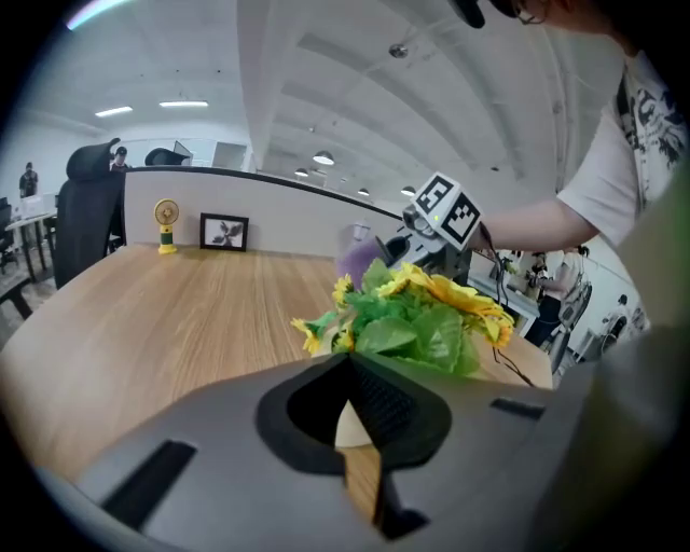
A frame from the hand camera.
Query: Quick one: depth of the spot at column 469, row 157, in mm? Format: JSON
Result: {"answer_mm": 3250}
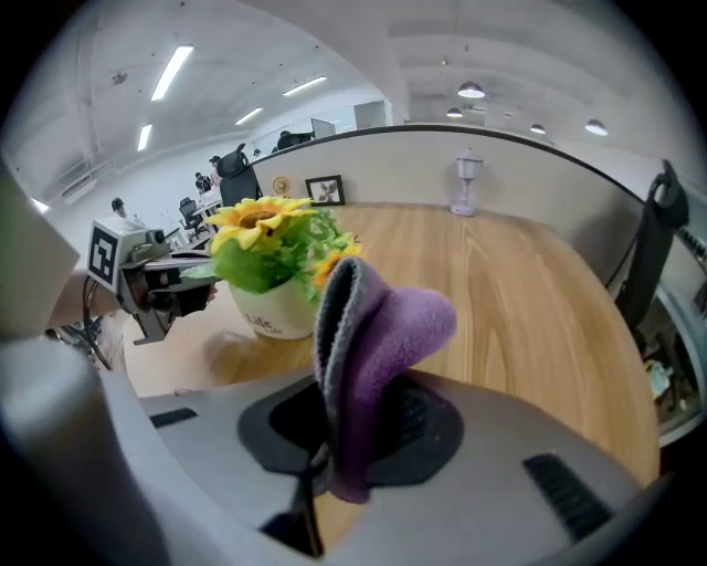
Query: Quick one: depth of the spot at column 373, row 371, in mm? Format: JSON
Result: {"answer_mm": 68}
